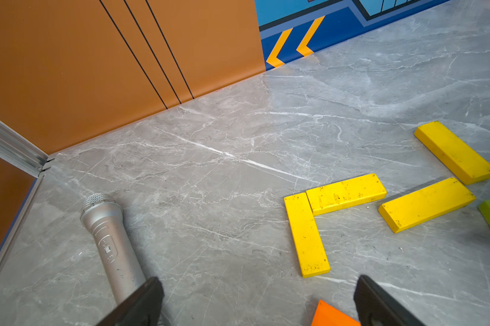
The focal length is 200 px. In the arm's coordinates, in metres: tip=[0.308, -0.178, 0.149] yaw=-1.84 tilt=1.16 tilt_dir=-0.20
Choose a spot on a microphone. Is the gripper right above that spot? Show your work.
Microphone: at (102, 213)
Where the gripper would land: (283, 318)
Gap right in the image ≈ -0.236 m
Gap up in the image ≈ 0.115 m
Image right, in the arm's axes = (cos(yaw), sin(yaw)) = (cos(-1.84), sin(-1.84)) = (-0.266, -0.964)
Image up, in the arm's axes = (-sin(yaw), cos(yaw)) = (0.964, -0.266)
Move = gap right × image right + gap up × image up = -0.236 × (-0.266, -0.964) + 0.115 × (0.964, -0.266) = (0.174, 0.197) m
Target = tip + move = (0.308, -0.178) + (0.174, 0.197) = (0.482, 0.019) m
Distance to move = √(0.174² + 0.197²) = 0.263 m
Lined up (within 0.02 m)? 0.263 ≥ 0.02, so no
